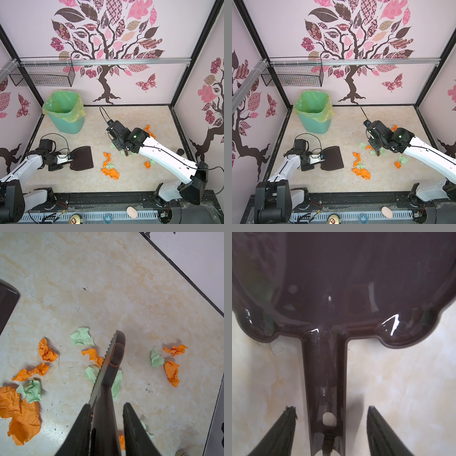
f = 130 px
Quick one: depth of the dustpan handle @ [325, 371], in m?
0.101 m
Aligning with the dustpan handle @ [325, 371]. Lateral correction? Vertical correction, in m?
Left by 0.002 m, up by 0.023 m
